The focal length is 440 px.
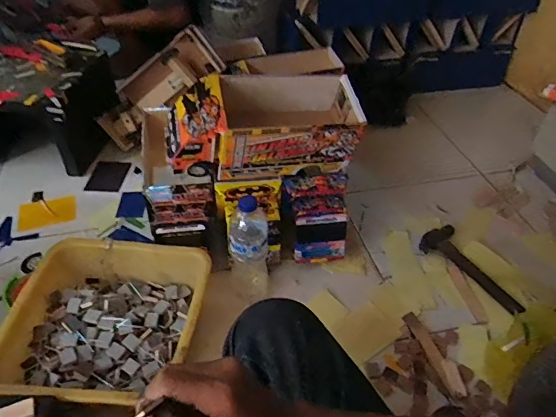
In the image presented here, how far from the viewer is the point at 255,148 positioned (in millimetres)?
747

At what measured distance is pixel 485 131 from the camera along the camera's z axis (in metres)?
1.56

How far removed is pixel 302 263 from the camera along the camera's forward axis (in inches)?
33.80

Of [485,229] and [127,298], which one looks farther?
[485,229]

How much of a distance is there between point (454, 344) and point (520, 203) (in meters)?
0.46

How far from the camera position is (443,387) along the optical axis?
0.70m

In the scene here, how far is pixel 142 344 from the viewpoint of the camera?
2.185 ft

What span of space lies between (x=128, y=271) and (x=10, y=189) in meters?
0.47

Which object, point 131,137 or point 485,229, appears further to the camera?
point 131,137

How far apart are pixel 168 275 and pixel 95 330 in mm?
149

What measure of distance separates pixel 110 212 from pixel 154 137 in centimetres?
19.5

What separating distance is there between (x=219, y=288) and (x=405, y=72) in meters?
1.07

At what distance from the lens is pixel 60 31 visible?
1.34m

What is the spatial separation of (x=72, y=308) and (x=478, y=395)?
2.147 ft

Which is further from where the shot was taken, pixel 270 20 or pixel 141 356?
pixel 270 20

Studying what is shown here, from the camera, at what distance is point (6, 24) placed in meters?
1.48

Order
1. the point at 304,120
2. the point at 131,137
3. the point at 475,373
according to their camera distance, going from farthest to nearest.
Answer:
the point at 131,137
the point at 304,120
the point at 475,373

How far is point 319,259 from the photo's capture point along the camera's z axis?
0.86m

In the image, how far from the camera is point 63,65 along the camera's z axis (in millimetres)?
1025

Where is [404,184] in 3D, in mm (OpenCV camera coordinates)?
(311, -58, 1077)

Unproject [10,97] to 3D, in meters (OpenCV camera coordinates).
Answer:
(-0.597, -0.246, 0.980)

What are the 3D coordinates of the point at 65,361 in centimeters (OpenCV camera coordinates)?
(-31.0, 22.4, 64.1)

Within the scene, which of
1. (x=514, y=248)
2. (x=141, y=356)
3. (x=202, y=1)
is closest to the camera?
(x=141, y=356)
